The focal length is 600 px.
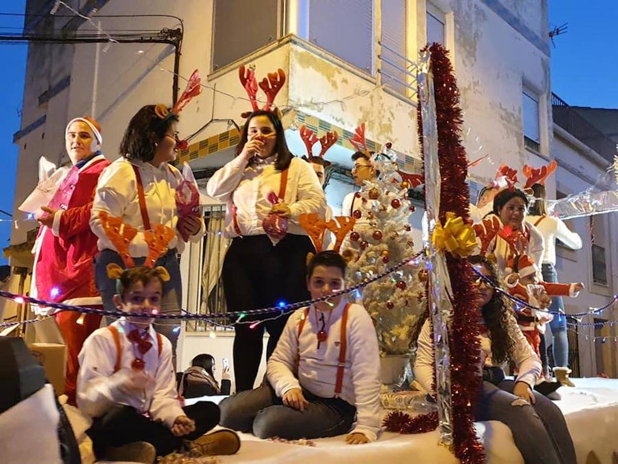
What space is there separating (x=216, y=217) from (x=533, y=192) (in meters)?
3.10

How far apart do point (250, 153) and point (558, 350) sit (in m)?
3.08

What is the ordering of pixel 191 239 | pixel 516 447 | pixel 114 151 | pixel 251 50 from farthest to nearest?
pixel 114 151, pixel 251 50, pixel 191 239, pixel 516 447

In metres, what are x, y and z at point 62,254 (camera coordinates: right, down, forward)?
(-1.20, 0.11, 2.90)

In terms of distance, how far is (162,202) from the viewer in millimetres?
2523

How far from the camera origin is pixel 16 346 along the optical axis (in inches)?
54.4

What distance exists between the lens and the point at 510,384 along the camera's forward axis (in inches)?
107

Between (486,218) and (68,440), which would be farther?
(486,218)

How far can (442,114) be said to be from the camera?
89.5 inches

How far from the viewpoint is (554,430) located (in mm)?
2498

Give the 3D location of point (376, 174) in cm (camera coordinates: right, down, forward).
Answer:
(50, -43, 447)

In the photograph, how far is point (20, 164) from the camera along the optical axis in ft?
32.8

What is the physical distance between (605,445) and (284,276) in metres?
1.75

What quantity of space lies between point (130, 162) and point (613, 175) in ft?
17.8

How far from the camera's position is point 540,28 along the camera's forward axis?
9.49 meters

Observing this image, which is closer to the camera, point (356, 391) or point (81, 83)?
point (356, 391)

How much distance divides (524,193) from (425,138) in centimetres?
227

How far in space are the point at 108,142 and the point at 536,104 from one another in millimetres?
6410

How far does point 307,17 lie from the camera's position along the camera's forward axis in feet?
18.2

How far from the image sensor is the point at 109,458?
1795 millimetres

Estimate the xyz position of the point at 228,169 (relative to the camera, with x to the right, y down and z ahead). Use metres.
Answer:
(-0.38, -0.29, 2.80)

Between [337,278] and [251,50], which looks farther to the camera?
[251,50]

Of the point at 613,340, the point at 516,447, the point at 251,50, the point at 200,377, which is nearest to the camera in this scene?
the point at 516,447
